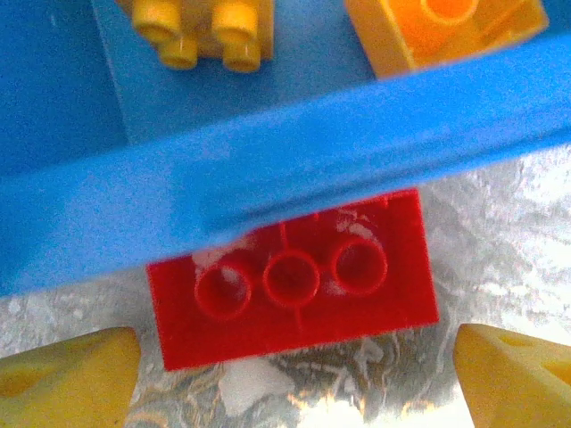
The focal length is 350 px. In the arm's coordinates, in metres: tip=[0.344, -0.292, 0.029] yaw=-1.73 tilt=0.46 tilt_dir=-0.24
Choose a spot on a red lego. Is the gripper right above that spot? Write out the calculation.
Red lego: pixel (342, 274)
Spot straight below the gripper: (294, 346)
Error right in the image ≈ 0.011 m
Error up in the image ≈ 0.020 m
Image right, in the arm's axes = (cos(yaw), sin(yaw)) = (cos(-1.73), sin(-1.73)) = (-0.159, -0.987)
Image up, in the arm's axes = (-sin(yaw), cos(yaw)) = (0.987, -0.159)
Move = error right · image right + error up · image up = 0.011 · (-0.159, -0.987) + 0.020 · (0.987, -0.159) = (0.018, -0.014) m
Goal = tip + move = (0.344, -0.292) + (0.018, -0.014) = (0.362, -0.306) m
Distance to move = √(0.018² + (-0.014)²) = 0.023 m
Lined up (within 0.02 m)? 0.023 ≥ 0.02, so no
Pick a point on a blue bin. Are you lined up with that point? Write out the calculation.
Blue bin: pixel (136, 162)
Spot straight below the gripper: (294, 346)
Error right in the image ≈ -0.022 m
Error up in the image ≈ 0.041 m
Image right, in the arm's axes = (cos(yaw), sin(yaw)) = (cos(-1.73), sin(-1.73)) = (-0.159, -0.987)
Image up, in the arm's axes = (-sin(yaw), cos(yaw)) = (0.987, -0.159)
Move = error right · image right + error up · image up = -0.022 · (-0.159, -0.987) + 0.041 · (0.987, -0.159) = (0.044, 0.015) m
Goal = tip + move = (0.344, -0.292) + (0.044, 0.015) = (0.388, -0.277) m
Distance to move = √(0.044² + 0.015²) = 0.046 m
Lined up (within 0.02 m)? 0.046 ≥ 0.02, so no
